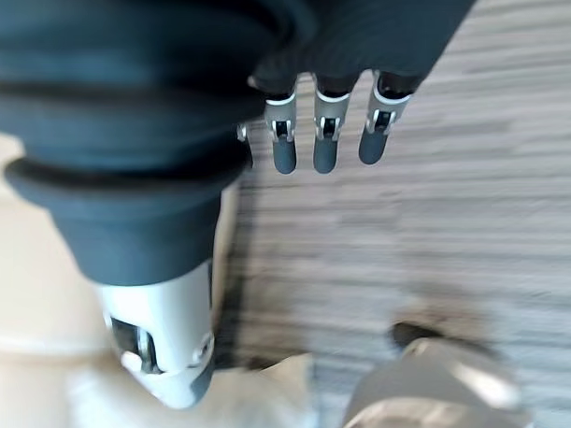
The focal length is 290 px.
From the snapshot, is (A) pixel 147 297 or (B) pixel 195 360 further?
(B) pixel 195 360

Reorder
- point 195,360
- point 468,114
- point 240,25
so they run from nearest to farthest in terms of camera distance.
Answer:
1. point 240,25
2. point 195,360
3. point 468,114

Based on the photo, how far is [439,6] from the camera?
6.2cm

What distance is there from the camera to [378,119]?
147 millimetres

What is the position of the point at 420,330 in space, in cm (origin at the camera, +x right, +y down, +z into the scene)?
(25.4, 22.1, 56.6)

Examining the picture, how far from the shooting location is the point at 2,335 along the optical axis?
1.032ft

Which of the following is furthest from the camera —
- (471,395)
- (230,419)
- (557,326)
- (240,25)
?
(557,326)

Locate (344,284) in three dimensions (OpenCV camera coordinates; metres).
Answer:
(0.125, 0.152, 0.631)

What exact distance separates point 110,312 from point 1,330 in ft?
1.283

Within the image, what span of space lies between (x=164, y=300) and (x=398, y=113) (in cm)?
12.7

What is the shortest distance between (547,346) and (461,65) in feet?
2.064

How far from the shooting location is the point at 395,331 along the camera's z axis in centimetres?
57.4

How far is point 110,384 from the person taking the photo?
29.5 cm

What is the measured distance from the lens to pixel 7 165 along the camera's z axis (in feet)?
0.181

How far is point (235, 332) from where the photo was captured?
64.5 cm

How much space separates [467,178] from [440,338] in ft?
1.103

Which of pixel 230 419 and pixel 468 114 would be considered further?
pixel 468 114

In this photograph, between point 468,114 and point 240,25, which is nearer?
point 240,25

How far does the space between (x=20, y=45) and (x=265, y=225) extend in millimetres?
691

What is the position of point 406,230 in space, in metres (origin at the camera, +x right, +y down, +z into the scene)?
(0.255, 0.037, 0.644)

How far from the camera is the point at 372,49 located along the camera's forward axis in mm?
69

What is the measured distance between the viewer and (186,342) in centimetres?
8.1

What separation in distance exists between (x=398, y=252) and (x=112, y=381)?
544mm
